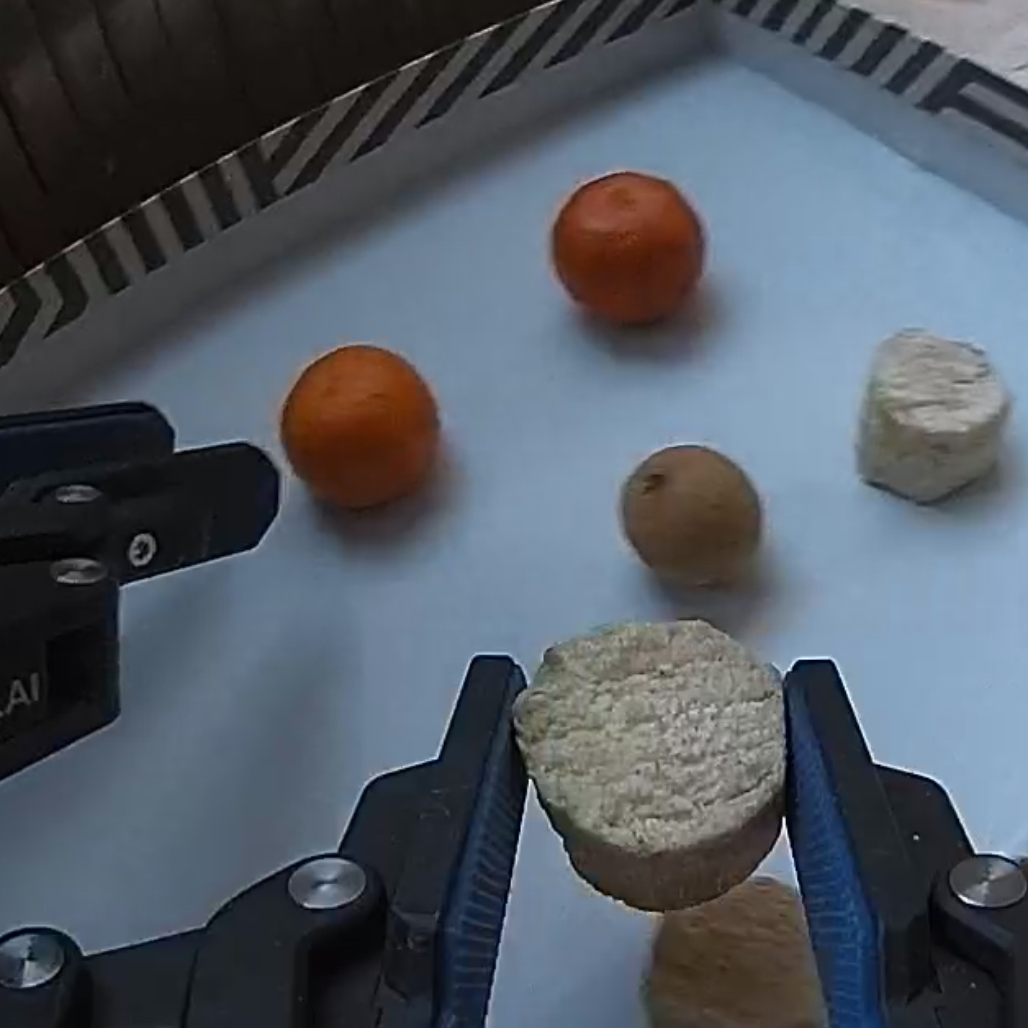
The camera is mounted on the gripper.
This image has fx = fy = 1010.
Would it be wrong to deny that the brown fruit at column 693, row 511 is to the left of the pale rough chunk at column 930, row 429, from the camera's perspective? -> Yes.
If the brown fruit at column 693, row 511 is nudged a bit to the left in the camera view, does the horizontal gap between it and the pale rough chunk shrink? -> No.
